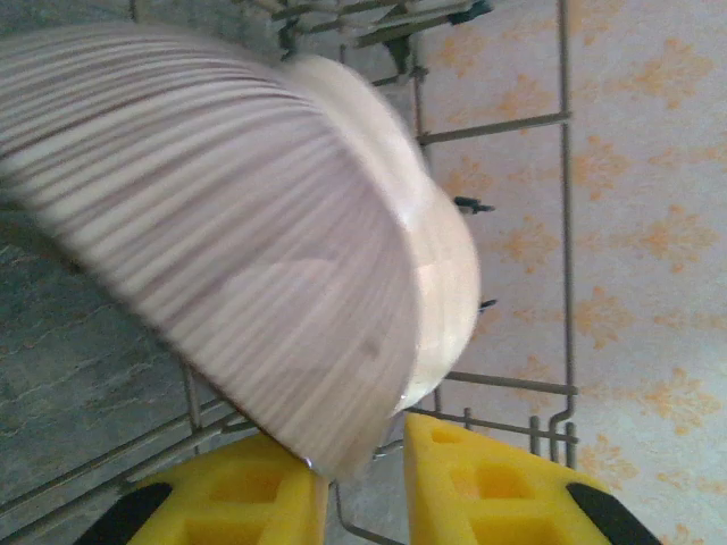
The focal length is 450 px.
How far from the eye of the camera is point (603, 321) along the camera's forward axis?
419 millimetres

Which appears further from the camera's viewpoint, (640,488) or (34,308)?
(640,488)

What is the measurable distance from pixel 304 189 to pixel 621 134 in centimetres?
41.9

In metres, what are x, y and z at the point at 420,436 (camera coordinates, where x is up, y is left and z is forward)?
(-0.030, -0.009, 0.079)

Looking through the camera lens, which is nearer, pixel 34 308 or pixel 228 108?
pixel 228 108

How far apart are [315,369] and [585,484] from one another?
0.142ft

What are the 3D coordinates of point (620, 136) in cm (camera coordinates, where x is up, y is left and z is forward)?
(12.1, -23.1, 40.2)

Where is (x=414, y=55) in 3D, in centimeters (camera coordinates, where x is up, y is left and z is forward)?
(12.3, -2.7, 25.5)

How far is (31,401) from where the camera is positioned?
16.2 centimetres

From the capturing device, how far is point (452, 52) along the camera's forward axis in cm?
48.0

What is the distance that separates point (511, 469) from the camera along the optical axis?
0.069 m

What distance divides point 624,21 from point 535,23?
78 mm

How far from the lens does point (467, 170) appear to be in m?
0.480

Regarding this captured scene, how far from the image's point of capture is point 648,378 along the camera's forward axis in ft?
1.319

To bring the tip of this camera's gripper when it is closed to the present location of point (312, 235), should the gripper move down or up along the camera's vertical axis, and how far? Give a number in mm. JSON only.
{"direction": "up", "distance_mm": 41}

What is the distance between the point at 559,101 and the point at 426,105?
0.465ft

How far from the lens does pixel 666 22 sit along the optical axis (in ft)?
1.245

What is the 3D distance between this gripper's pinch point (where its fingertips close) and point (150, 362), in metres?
0.148

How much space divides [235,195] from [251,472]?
4.4cm

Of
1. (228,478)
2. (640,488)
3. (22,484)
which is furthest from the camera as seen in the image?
(640,488)

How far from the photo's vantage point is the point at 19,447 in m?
0.159

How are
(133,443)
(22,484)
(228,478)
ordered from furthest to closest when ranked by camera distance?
(133,443) > (22,484) > (228,478)

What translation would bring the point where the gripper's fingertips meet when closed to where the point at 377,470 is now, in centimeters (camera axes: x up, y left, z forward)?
(-13.5, -0.8, 28.0)

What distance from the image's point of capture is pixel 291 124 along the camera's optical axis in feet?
0.261

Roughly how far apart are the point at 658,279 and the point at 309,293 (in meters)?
0.419

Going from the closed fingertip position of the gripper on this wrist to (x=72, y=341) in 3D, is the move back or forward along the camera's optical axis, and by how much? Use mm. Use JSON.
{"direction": "forward", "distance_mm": 81}

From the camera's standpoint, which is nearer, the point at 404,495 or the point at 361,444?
the point at 361,444
